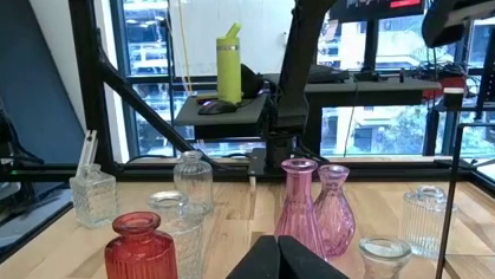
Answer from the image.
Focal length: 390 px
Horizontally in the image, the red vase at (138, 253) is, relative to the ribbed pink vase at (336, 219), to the left.
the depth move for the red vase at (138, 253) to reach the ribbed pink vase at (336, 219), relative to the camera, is farther
